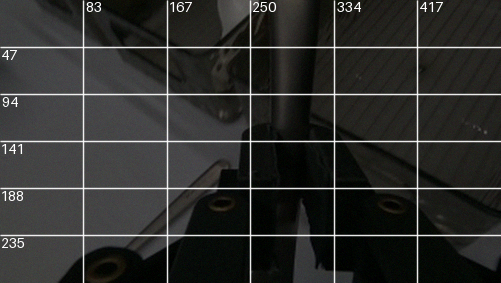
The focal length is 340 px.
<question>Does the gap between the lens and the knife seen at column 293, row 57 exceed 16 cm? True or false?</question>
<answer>false</answer>
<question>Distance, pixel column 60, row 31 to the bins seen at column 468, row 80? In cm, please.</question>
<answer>Pixel column 60, row 31 and the bins seen at column 468, row 80 sit about 40.8 cm from each other.</answer>
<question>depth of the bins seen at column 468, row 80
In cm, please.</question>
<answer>The camera is separated from the bins seen at column 468, row 80 by 25.1 cm.</answer>
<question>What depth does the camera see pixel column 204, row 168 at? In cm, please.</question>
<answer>Pixel column 204, row 168 is at a depth of 24.8 cm.</answer>
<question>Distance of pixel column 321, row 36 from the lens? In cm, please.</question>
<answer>The camera sees pixel column 321, row 36 at a depth of 27.7 cm.</answer>
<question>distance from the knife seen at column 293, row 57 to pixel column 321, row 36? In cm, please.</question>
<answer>In the real scene, the knife seen at column 293, row 57 and pixel column 321, row 36 are separated by 21.0 cm, point to point.</answer>
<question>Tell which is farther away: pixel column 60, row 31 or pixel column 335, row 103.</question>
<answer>Ranking pixel column 60, row 31 and pixel column 335, row 103 by depth, the farther comes out as pixel column 60, row 31.</answer>
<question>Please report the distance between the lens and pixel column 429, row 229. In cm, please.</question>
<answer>The z-distance from the camera to pixel column 429, row 229 is 6.1 cm.</answer>
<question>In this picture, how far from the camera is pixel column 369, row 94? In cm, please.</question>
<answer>From the viewpoint of this photo, pixel column 369, row 94 is 25.8 cm away.</answer>
